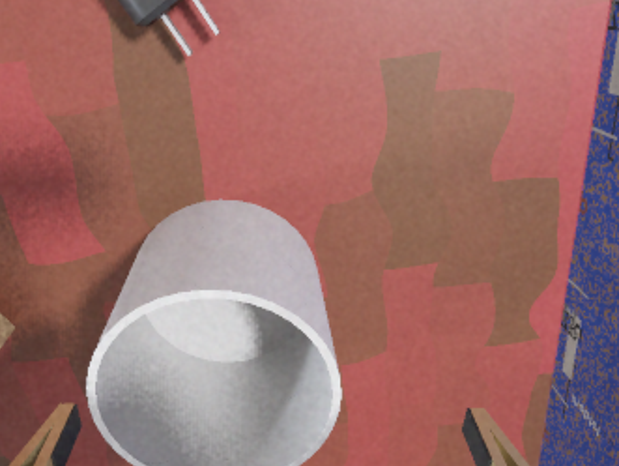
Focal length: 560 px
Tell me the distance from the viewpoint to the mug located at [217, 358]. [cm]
27.9 cm
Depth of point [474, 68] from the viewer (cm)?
23.8 cm
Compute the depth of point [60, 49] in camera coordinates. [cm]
22.0 cm
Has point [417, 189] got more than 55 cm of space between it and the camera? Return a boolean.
False
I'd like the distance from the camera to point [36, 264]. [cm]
25.5 cm
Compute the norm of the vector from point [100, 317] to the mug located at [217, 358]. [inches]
2.5 in
